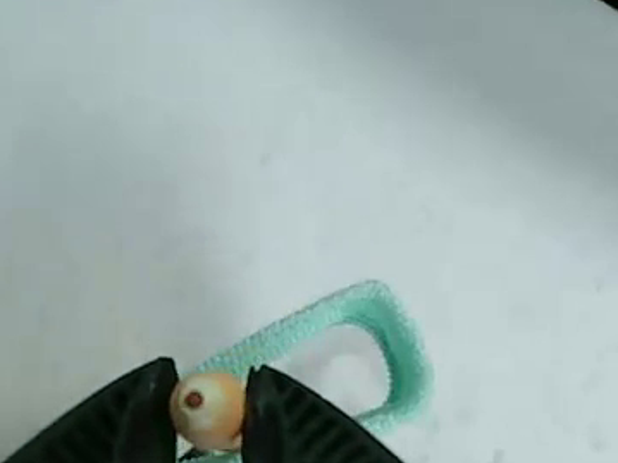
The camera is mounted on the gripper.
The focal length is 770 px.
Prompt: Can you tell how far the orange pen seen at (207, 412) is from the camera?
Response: Roughly 5 in

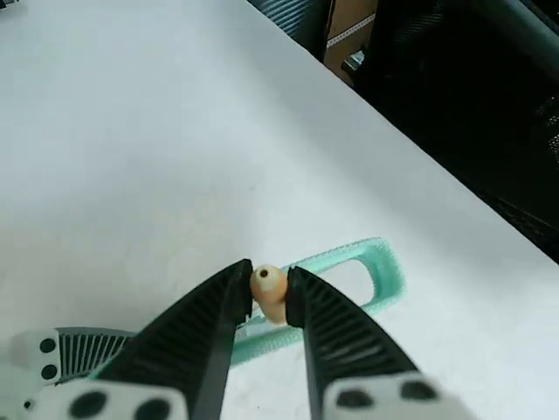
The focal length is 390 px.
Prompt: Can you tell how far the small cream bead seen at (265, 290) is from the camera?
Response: Roughly 5 in

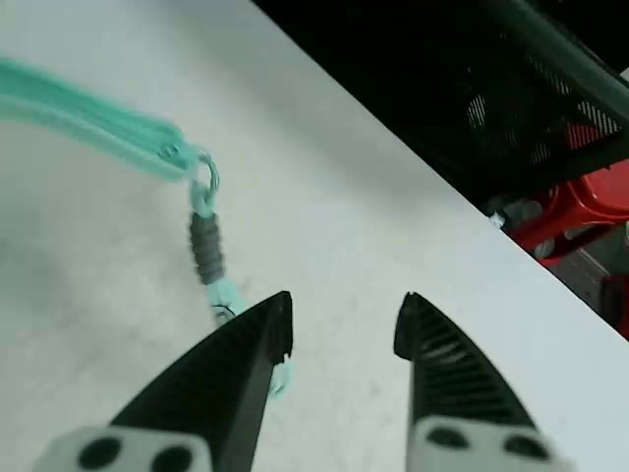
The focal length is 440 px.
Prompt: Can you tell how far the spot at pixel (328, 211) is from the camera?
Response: Roughly 16 in

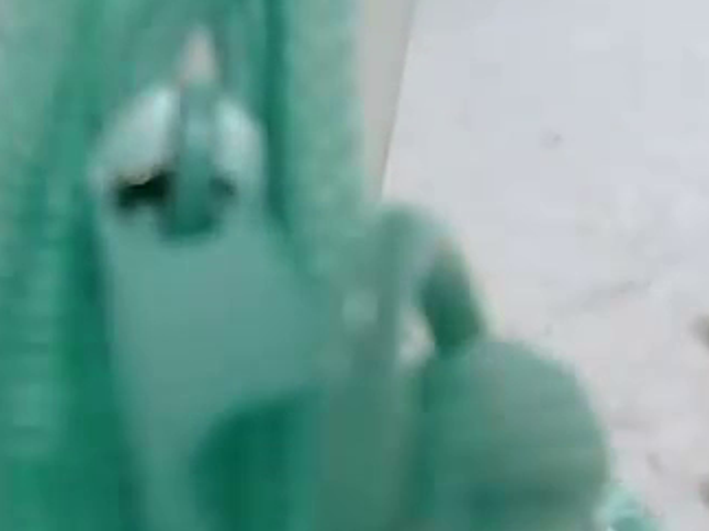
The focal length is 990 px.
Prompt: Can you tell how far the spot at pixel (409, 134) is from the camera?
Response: Roughly 14 in

